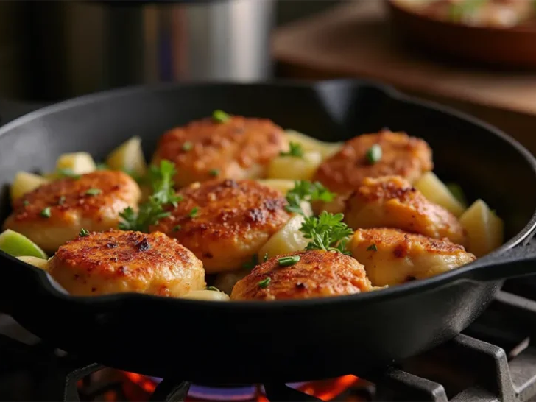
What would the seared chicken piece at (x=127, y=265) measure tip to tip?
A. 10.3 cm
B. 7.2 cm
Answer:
B.
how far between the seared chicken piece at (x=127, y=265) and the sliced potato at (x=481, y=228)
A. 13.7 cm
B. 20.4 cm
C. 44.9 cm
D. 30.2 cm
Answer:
B.
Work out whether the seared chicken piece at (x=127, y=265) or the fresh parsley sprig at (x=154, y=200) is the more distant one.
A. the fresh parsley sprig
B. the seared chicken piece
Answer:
A.
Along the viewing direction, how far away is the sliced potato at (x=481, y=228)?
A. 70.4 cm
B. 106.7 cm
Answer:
A.
